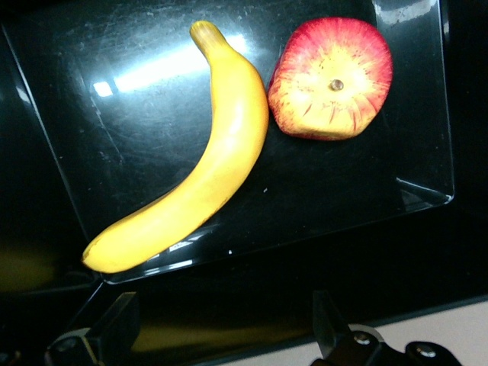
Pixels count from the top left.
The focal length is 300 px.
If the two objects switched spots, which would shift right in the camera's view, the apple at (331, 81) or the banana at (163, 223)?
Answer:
The banana
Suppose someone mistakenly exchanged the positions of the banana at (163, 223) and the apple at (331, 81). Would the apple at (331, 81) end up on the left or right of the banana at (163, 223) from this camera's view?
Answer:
Left
